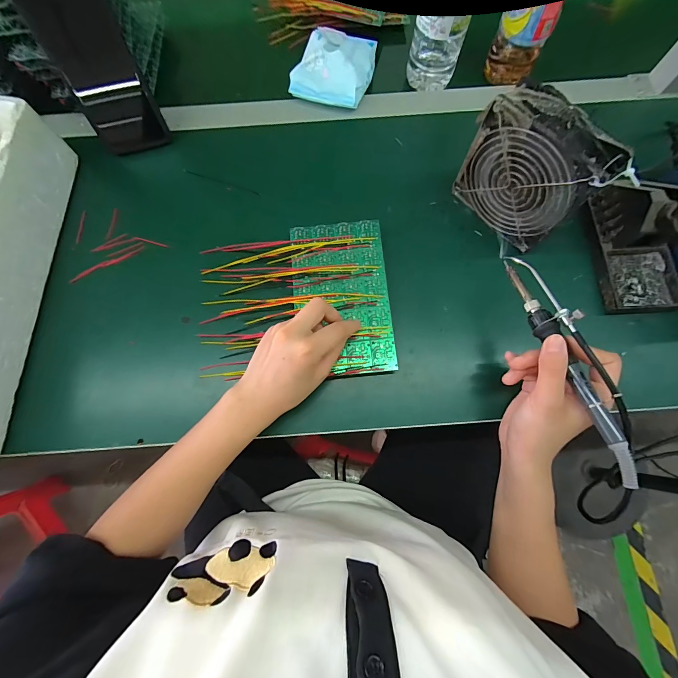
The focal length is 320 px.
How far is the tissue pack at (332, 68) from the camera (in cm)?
41.8
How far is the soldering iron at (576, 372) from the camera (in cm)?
26.6
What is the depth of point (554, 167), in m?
0.307
